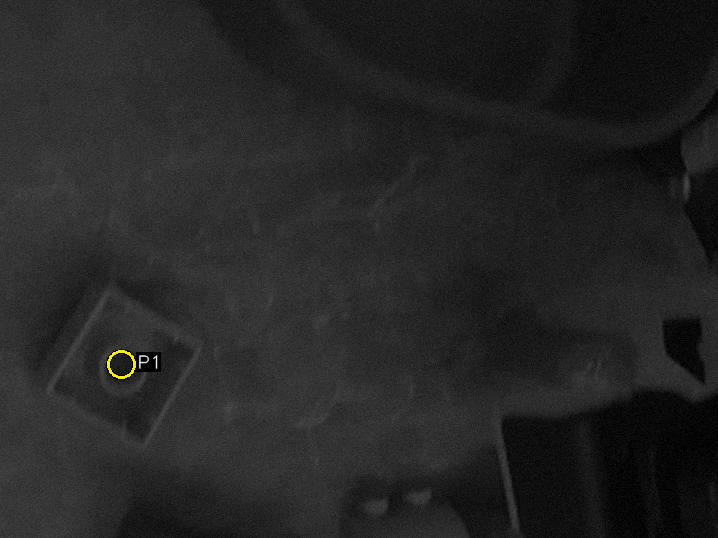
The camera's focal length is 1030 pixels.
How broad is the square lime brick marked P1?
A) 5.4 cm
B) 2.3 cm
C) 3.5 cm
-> C)
